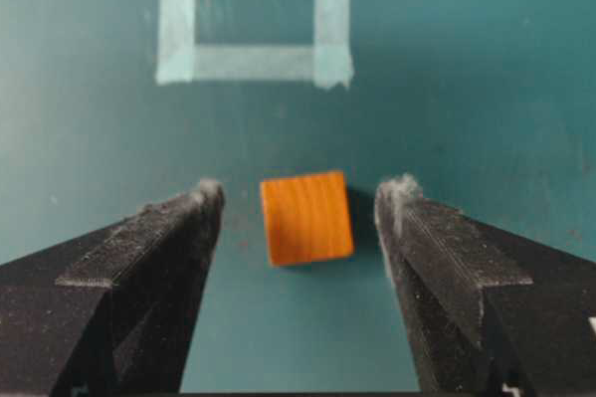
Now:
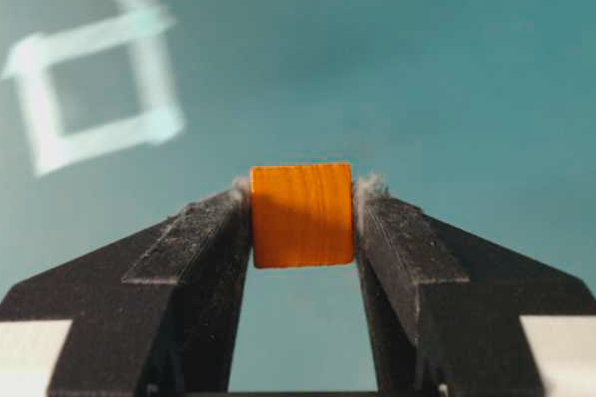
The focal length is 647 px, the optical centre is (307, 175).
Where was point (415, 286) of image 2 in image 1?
on the gripper
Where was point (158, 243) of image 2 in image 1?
on the gripper
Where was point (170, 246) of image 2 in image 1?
on the gripper
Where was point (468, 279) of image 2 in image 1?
on the gripper
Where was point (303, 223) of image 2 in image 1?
moved
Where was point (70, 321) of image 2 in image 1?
on the gripper
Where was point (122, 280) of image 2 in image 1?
on the gripper
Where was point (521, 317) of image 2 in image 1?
on the gripper
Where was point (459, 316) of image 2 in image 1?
on the gripper
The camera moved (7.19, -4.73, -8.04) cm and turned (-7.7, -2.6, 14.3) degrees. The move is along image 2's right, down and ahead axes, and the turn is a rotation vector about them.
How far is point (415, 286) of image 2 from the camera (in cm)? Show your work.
In image 1: it moves with the camera, so can't triangulate
Depth ≈ 9.5 cm
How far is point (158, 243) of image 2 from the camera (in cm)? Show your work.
In image 1: it moves with the camera, so can't triangulate
Depth ≈ 10.7 cm
